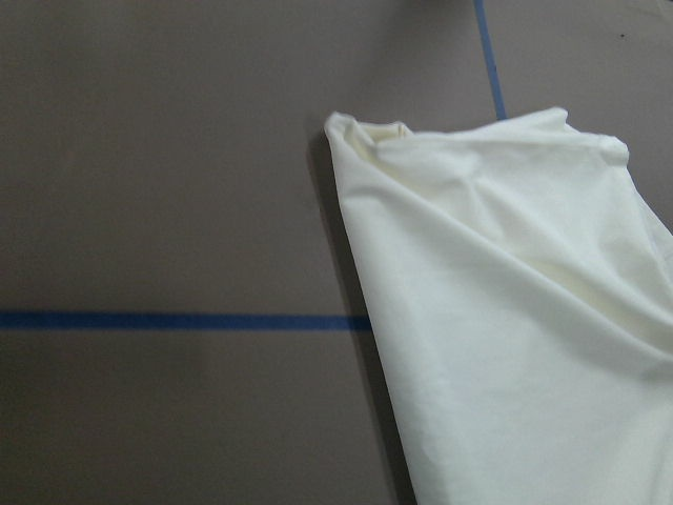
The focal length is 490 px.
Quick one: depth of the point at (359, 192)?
34.7 cm
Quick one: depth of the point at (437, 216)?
36.3 cm
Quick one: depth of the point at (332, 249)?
33.1 cm
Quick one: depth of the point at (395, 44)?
41.7 cm
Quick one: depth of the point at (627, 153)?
45.9 cm
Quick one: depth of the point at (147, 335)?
27.6 cm
